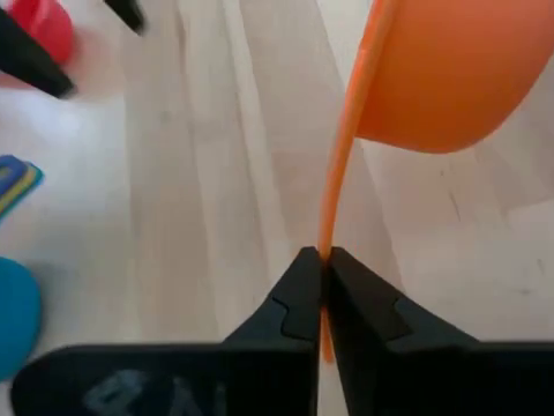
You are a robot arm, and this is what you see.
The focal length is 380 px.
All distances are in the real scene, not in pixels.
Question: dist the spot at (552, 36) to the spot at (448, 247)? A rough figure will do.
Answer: 10 centimeters

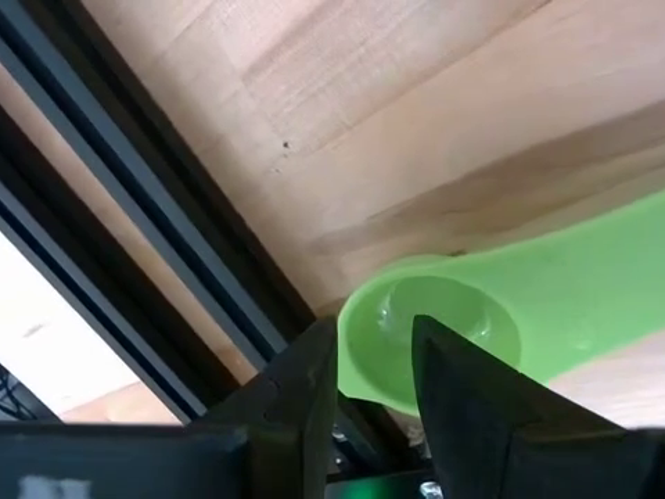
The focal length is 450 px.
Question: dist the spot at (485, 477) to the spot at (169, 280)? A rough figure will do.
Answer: 13 centimeters

